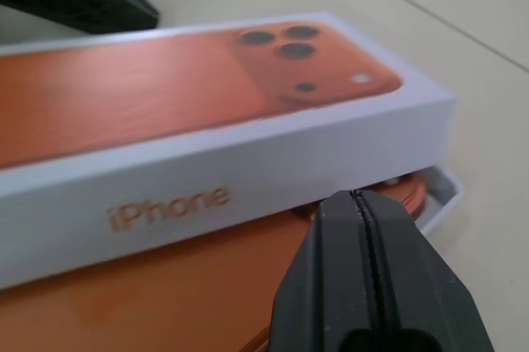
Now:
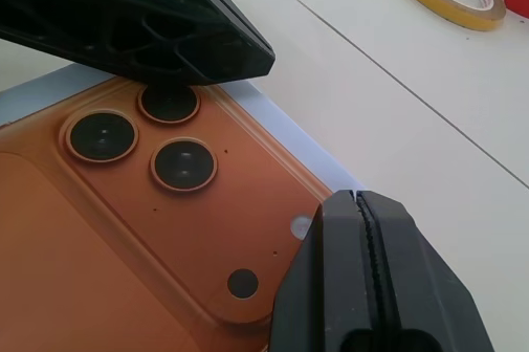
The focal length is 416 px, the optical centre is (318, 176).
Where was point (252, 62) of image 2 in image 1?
moved
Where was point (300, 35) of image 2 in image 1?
[384, 11]
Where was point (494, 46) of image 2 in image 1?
out of view
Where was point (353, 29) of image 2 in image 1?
[433, 1]
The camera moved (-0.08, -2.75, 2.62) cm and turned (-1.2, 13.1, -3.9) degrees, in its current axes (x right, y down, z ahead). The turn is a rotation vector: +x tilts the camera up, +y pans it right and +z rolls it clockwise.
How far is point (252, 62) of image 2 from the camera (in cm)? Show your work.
In image 1: it moved, so can't triangulate
Estimated depth ≈ 12.0 cm
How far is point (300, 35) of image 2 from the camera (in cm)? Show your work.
In image 1: (384, 11)
Lens distortion: small
Without the rotation = (384, 11) rotated by (1.2, -13.1, 3.9) degrees = (300, 5)
Shift in y = 5 − 35 = -30 px
Pixels from centre = 5 − 176 = -171 px
Depth = (focal length × move down − pixels from centre × move ahead) / shift = (416 × (-2.75) − (-171) × 2.62) / (-30) = (-1144 − (-448.02)) / (-30) = -695.98 / (-30) = 23.2 cm
